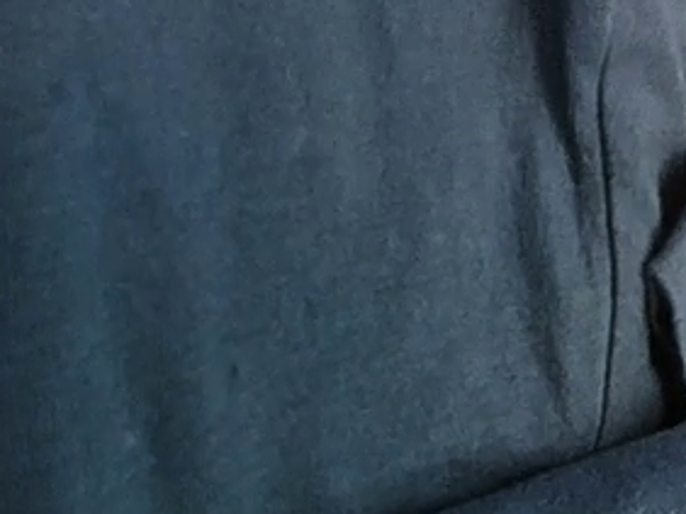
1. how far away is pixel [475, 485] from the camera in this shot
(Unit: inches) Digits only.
4.8
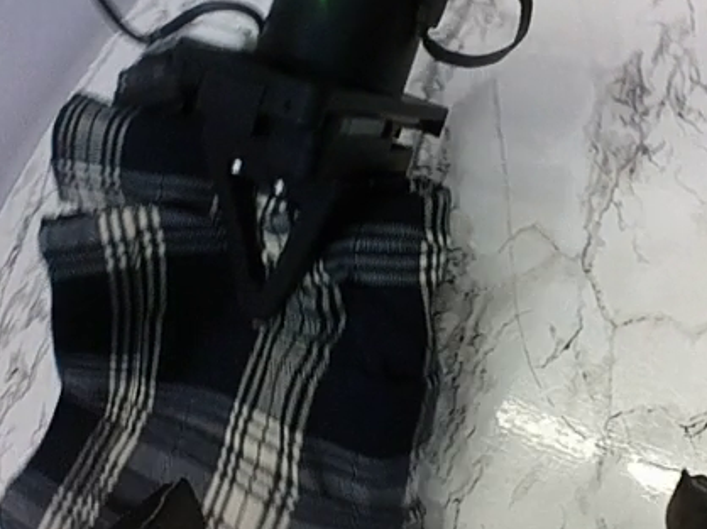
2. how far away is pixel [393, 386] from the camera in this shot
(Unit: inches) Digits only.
7.9
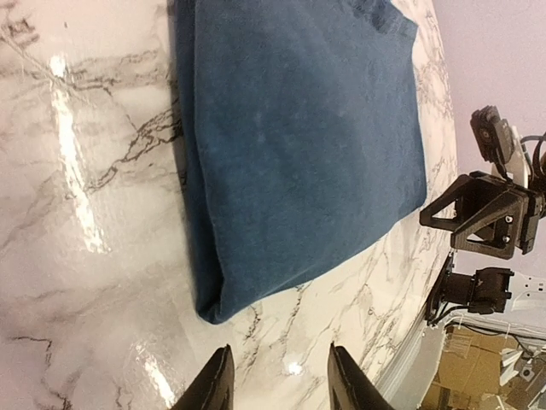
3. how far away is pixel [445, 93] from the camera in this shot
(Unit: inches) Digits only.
18.3
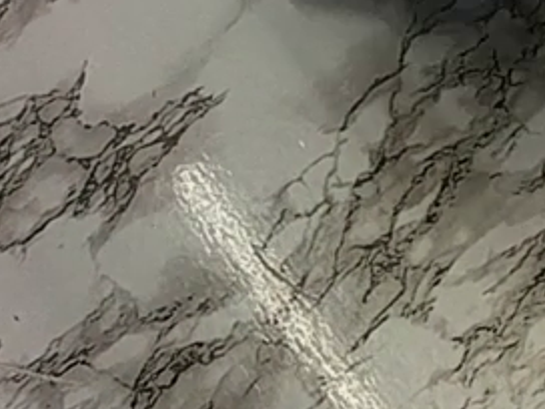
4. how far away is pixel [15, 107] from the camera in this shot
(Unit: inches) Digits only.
10.0
